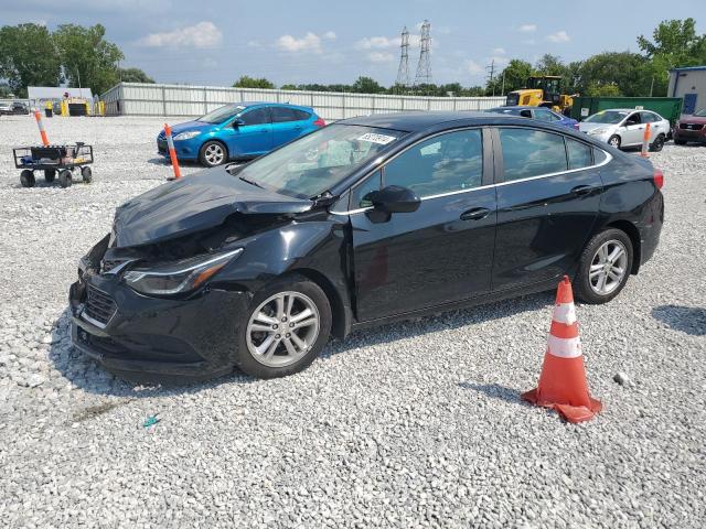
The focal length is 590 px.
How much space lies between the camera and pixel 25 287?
546cm

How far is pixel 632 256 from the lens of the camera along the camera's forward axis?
5.17m

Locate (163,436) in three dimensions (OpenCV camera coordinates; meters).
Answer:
(-1.01, 0.92, 3.14)

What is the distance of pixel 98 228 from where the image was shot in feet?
25.5

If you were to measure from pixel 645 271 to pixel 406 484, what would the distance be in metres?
4.45

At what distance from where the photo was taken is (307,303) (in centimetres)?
372

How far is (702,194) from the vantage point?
11.1 metres

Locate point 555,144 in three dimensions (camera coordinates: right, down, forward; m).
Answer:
(1.63, -0.96, 4.73)

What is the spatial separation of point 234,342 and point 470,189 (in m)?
1.99

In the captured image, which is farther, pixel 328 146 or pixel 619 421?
pixel 328 146

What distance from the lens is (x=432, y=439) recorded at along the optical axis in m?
3.14

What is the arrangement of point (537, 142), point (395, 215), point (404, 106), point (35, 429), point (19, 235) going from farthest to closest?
point (404, 106) → point (19, 235) → point (537, 142) → point (395, 215) → point (35, 429)

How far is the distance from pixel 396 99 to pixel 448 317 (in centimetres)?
4390

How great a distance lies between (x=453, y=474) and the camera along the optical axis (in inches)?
112

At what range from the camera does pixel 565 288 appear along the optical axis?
3.35 meters

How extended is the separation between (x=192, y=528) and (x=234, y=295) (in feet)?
4.35

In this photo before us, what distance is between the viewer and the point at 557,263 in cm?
471

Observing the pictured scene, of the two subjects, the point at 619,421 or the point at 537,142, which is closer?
the point at 619,421

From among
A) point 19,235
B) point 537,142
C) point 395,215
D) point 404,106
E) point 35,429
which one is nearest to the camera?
point 35,429

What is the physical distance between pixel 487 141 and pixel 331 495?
9.27ft

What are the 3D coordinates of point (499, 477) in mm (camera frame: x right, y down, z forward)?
(706, 1031, 2838)

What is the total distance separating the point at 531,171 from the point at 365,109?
42533 millimetres
